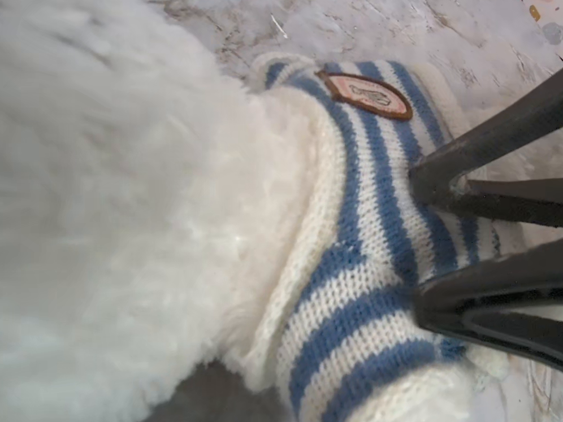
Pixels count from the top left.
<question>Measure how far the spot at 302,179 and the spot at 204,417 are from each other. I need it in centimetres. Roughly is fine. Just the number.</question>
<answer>10</answer>
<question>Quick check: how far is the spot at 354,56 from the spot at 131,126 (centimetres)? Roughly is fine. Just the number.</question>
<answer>24</answer>
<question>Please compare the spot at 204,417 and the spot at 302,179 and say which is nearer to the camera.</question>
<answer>spot at 302,179</answer>
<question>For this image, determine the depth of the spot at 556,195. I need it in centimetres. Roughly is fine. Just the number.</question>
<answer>11</answer>
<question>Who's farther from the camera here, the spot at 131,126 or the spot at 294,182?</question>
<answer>spot at 294,182</answer>
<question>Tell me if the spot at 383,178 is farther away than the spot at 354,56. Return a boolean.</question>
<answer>False</answer>
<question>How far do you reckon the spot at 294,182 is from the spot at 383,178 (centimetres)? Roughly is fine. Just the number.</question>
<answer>3</answer>
